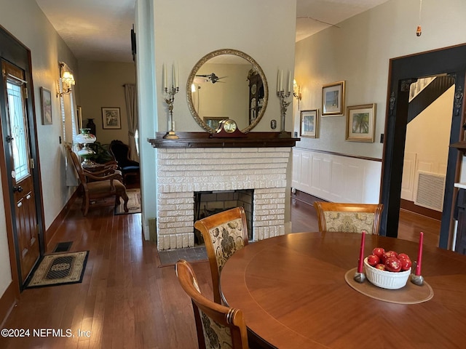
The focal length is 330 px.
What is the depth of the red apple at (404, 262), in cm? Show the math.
Edge pixels: (402, 253), (407, 270)
Physical span ≈ 7.0 cm
Span in the image = √((407 − 402)² + (270 − 253)²) = 18 px
Depth = focal length × physical span ÷ span in the image = 330 × 7.0 ÷ 18 = 128.3 cm
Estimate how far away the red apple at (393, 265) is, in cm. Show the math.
Edge pixels: (384, 264), (401, 264)
Physical span ≈ 6.4 cm
Span in the image = 401 − 384 = 17 px
Depth = focal length × physical span ÷ span in the image = 330 × 6.4 ÷ 17 = 124.2 cm
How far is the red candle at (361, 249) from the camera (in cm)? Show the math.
Edge pixels: (362, 231), (360, 273)
Physical span ≈ 17.1 cm
Span in the image = √((362 − 360)² + (273 − 231)²) = 42 px
Depth = focal length × physical span ÷ span in the image = 330 × 17.1 ÷ 42 = 134.4 cm
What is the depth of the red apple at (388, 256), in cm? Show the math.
Edge pixels: (381, 261), (397, 254)
Physical span ≈ 7.4 cm
Span in the image = √((397 − 381)² + (261 − 254)²) = 17 px
Depth = focal length × physical span ÷ span in the image = 330 × 7.4 ÷ 17 = 143.6 cm
